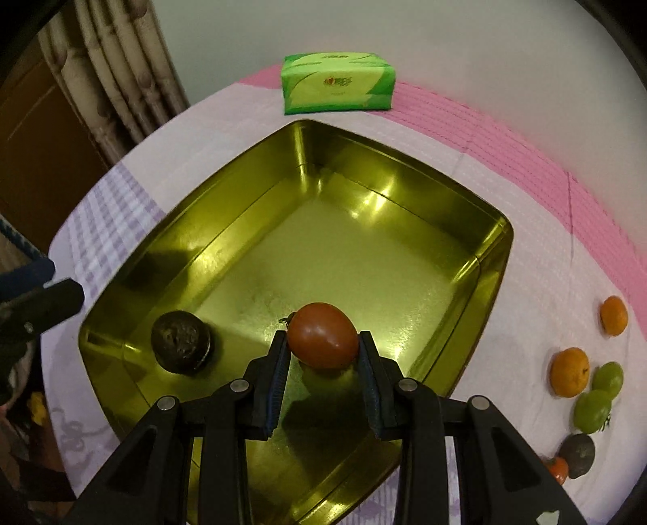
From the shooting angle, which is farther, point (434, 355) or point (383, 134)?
point (383, 134)

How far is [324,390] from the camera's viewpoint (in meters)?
0.128

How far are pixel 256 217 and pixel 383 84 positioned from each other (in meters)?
0.216

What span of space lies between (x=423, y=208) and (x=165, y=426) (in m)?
0.182

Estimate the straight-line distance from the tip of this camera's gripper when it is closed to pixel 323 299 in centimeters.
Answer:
3.0

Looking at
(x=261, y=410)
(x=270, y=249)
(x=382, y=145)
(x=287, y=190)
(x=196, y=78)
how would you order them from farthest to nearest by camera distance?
(x=196, y=78)
(x=287, y=190)
(x=270, y=249)
(x=382, y=145)
(x=261, y=410)

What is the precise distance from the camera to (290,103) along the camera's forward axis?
0.794 ft

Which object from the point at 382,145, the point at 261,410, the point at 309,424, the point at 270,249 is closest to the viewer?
the point at 261,410

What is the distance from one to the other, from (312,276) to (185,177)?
0.180 m

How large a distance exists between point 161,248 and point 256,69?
0.595 metres

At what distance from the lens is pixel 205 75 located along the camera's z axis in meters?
0.564

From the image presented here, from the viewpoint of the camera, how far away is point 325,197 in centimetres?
18.6

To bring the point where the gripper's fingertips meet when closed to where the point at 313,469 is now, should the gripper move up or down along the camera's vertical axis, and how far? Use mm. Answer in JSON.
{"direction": "down", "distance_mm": 72}

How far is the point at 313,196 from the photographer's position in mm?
187

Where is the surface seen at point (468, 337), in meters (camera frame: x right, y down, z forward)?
(0.069, 0.030, 0.101)

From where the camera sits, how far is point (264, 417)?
0.067 meters

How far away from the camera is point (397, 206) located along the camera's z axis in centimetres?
17.8

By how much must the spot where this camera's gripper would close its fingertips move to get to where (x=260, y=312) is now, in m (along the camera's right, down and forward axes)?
(-0.039, -0.013, 0.021)

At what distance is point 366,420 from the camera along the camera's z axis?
4.67 inches

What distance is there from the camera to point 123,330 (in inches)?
5.29

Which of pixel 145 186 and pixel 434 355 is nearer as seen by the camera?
pixel 434 355

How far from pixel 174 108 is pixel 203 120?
784 millimetres

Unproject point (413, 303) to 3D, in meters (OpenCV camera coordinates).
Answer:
(0.056, 0.018, 0.147)

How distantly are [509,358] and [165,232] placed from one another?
0.784 ft

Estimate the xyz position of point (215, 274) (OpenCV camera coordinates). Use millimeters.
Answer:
(-75, 0, 163)

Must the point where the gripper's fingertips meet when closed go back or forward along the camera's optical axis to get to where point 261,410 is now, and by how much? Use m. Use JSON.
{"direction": "back", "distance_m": 0.060}
